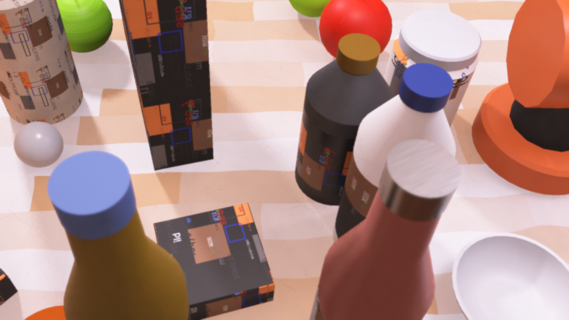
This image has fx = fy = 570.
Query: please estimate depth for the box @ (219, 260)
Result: Depth: 0.424 meters.
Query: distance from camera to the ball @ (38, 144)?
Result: It's 0.473 meters away.
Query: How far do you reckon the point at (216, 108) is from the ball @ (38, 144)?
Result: Around 0.168 meters, point to point.
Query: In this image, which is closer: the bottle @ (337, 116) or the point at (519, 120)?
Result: The bottle @ (337, 116), it seems.
